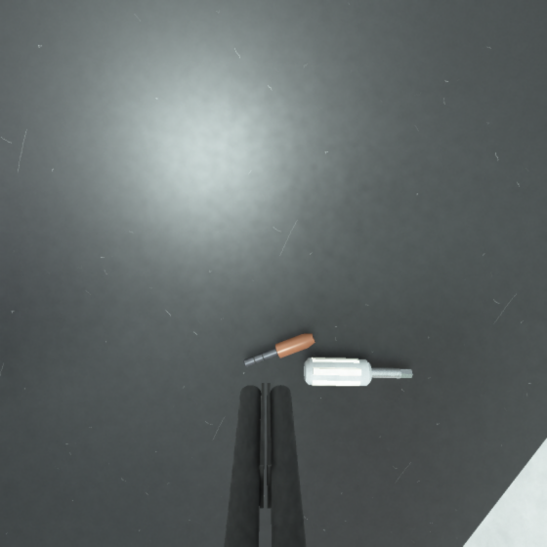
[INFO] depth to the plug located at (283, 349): 11 inches
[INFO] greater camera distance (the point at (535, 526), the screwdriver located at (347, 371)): The point at (535, 526)
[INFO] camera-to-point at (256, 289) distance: 11 inches
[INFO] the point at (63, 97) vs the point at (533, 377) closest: The point at (63, 97)
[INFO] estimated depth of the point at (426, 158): 10 inches
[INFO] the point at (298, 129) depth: 9 inches
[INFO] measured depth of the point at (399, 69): 9 inches
